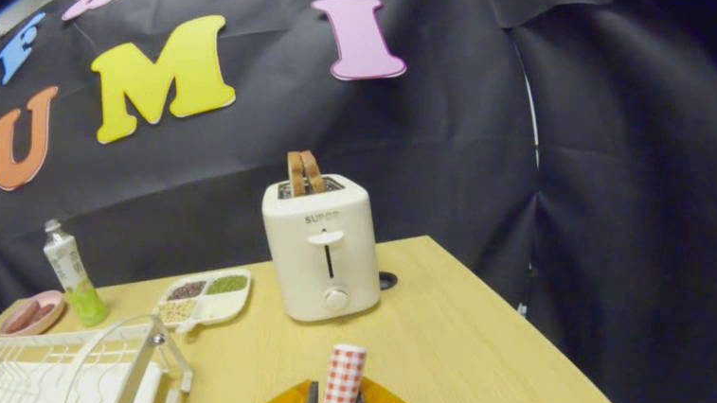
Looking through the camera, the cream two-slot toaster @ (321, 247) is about 12.1 in away.
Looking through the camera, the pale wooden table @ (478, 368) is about 9.1 in away.
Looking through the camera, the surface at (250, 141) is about 23.2 in away.
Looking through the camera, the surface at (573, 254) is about 22.7 in away.
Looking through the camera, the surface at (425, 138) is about 25.6 in away.
